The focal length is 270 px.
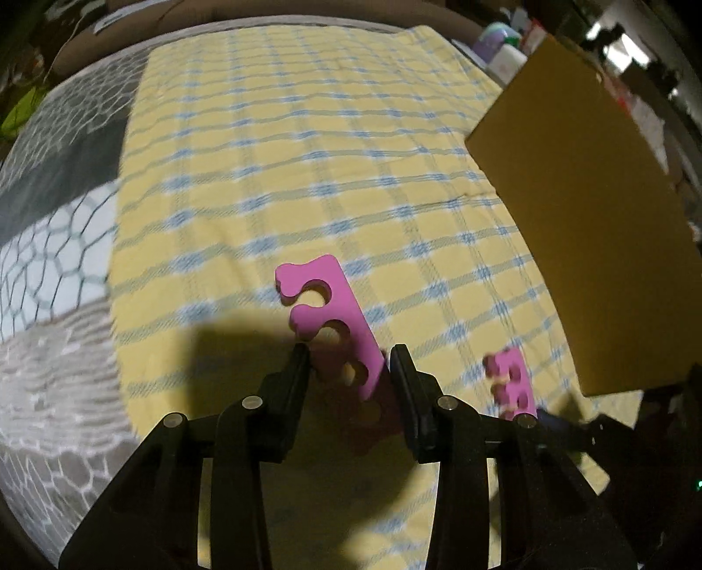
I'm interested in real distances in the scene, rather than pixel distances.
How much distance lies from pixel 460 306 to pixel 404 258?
49 mm

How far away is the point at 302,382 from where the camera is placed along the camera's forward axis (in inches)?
3.85

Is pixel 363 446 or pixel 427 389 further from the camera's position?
pixel 363 446

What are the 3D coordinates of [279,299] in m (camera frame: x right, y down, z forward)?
(-0.036, 0.008, 0.137)

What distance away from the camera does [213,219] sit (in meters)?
0.141

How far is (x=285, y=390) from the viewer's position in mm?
86

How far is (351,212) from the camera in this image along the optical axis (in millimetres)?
166

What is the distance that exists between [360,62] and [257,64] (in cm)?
12.3

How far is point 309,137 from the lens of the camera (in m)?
0.181

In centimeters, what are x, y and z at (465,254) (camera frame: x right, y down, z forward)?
(8.3, -2.1, 17.9)

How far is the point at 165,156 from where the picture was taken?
0.147 metres

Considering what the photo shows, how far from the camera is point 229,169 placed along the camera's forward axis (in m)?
0.155

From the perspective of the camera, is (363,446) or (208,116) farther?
(208,116)

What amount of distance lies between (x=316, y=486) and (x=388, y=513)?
0.151 feet

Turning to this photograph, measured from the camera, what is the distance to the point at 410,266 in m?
0.164

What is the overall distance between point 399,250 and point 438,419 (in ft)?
0.367
